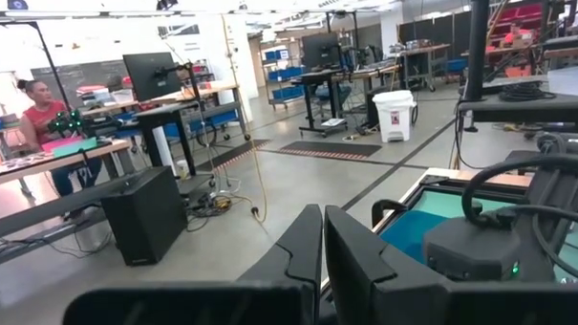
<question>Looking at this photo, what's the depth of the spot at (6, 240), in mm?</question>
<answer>2412 mm</answer>
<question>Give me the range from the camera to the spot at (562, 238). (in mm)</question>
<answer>300 mm</answer>
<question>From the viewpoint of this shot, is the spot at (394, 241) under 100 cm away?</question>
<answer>yes</answer>
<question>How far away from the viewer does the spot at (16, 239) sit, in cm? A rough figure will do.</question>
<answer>241 cm</answer>
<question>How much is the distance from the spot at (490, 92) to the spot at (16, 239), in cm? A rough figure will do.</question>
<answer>325 cm</answer>
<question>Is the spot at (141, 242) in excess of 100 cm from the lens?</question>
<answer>yes</answer>
